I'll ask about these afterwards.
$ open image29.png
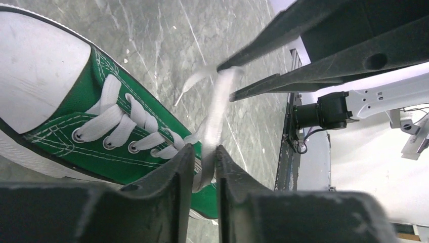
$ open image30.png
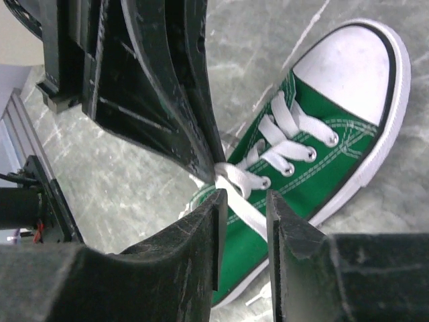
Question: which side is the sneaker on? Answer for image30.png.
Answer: Right.

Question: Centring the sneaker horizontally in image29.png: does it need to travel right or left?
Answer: Right.

